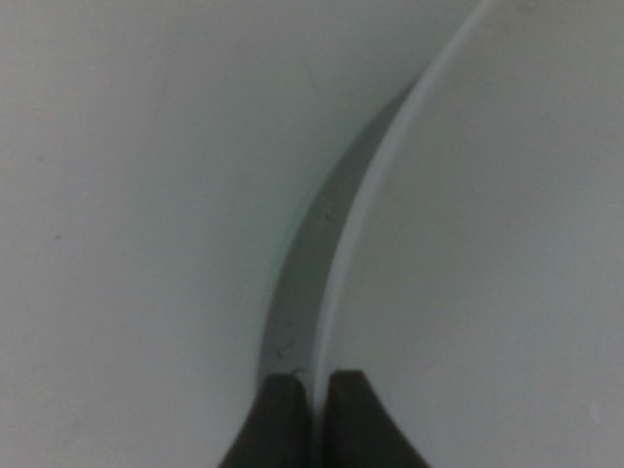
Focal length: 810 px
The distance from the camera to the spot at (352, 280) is 14 cm.
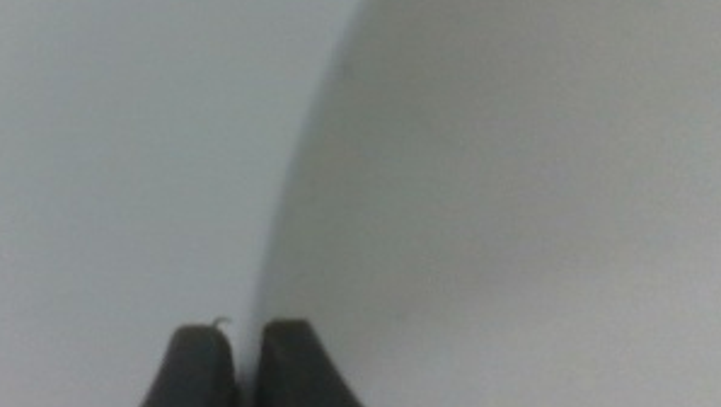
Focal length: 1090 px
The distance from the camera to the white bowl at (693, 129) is 17 cm.
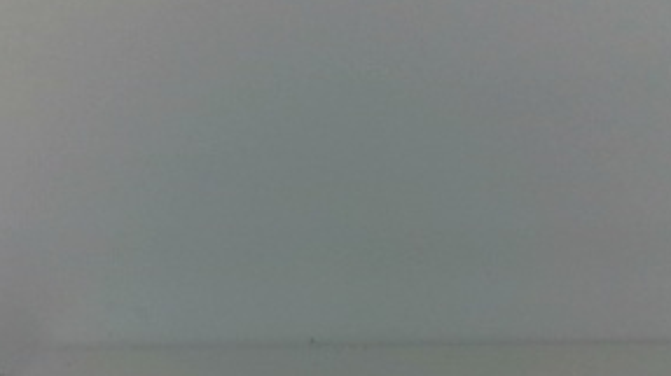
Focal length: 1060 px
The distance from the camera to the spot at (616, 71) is 61 cm.
